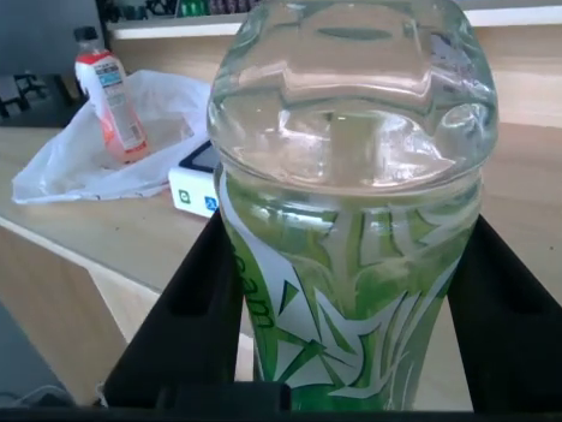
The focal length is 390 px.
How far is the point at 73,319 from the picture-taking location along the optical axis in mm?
1345

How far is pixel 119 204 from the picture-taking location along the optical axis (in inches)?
22.54

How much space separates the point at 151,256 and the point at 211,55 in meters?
0.59

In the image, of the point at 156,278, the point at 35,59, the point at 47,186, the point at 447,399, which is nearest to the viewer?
the point at 447,399

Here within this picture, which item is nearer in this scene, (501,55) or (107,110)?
(501,55)

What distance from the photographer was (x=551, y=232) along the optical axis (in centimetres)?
37.6

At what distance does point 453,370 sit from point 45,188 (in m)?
0.59

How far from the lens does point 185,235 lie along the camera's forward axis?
486mm

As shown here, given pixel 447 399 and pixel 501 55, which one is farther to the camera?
pixel 501 55

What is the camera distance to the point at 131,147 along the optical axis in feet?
2.22

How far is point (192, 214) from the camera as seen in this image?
0.52 metres

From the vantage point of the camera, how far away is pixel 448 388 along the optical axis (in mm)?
271

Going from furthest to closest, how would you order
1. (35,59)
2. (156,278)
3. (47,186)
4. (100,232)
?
(35,59)
(47,186)
(100,232)
(156,278)

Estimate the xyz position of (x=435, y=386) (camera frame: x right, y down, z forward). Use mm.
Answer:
(111, 126, 274)

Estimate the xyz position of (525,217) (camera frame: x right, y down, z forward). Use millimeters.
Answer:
(261, 7, 401)

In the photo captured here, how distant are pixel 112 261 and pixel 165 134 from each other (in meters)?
0.34

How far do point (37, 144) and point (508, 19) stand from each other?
92.6 cm

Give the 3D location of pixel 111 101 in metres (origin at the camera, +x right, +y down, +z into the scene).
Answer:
(-0.263, -0.170, 0.636)

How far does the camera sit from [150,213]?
540 mm

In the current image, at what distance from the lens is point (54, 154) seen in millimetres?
649

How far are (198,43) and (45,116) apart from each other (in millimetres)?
462

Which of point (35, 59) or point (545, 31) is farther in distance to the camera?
point (35, 59)

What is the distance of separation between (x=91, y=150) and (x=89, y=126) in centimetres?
4.0
